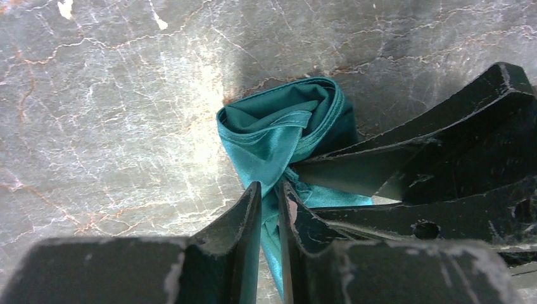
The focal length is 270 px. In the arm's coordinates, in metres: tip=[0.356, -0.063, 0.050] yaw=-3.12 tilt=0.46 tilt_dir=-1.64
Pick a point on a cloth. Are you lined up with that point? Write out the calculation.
Cloth: at (289, 123)
Spot straight below the gripper: (268, 178)
Offset right in the image ~ 0.012 m
Offset up in the image ~ 0.032 m
Image right, in the arm's axes = (cos(yaw), sin(yaw)) = (cos(-3.12), sin(-3.12)) = (-1.000, -0.022)
Image up, in the arm's axes = (-sin(yaw), cos(yaw)) = (0.022, -1.000)
Move = offset right * image right + offset up * image up = 0.012 * (-1.000, -0.022) + 0.032 * (0.022, -1.000) = (-0.011, -0.032) m
Target = tip + move = (0.356, -0.063) + (-0.011, -0.032) = (0.345, -0.095) m
Distance to move = sqrt((-0.011)**2 + (-0.032)**2) = 0.034 m
Lined up (within 0.02 m)? 0.034 >= 0.02, so no
